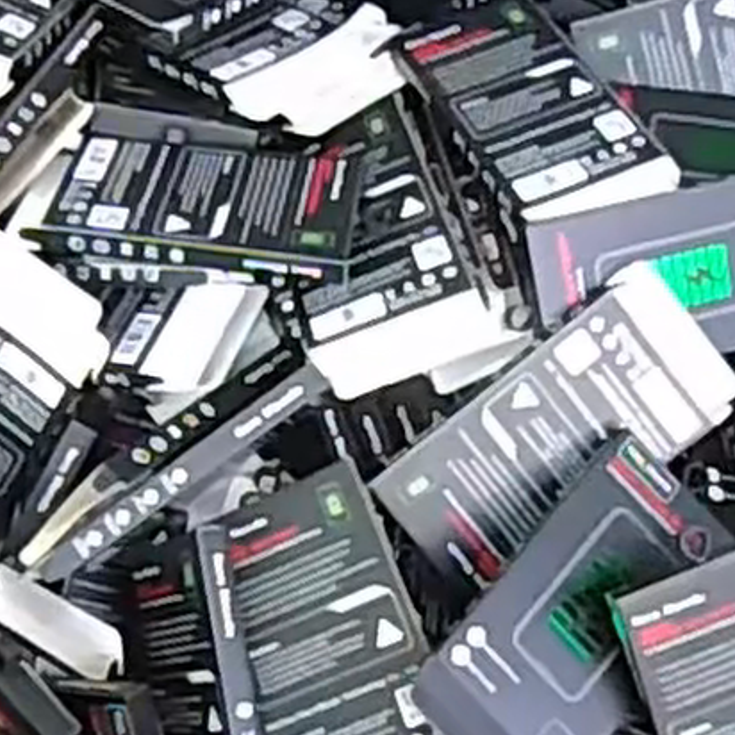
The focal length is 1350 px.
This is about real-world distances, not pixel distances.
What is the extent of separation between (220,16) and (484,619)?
0.30m

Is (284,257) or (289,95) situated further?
(289,95)

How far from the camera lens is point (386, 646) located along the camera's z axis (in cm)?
54.2

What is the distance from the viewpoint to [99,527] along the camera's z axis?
1.809 feet

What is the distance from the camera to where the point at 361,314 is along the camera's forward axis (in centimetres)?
58.5

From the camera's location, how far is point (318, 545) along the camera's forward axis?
56.3cm

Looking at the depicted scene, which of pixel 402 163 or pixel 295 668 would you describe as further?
pixel 402 163

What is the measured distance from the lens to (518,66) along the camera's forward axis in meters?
0.66

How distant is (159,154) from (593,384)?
221 mm

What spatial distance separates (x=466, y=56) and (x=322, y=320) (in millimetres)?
165

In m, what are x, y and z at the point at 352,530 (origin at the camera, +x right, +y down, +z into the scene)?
(-0.006, 0.068, 0.563)

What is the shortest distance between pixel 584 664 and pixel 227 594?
0.15m

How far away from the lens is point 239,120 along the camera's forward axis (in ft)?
2.07

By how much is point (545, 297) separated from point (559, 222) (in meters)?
0.04

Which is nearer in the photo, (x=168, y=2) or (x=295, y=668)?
(x=295, y=668)

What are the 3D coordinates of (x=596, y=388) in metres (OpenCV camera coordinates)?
(0.099, 0.009, 0.588)

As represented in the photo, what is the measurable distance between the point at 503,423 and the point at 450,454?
0.087 feet

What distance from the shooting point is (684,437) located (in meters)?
0.59

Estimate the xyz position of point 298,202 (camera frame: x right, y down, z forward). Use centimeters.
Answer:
(-3.0, -7.3, 59.4)

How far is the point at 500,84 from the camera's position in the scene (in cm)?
65.0

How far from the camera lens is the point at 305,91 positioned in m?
0.65
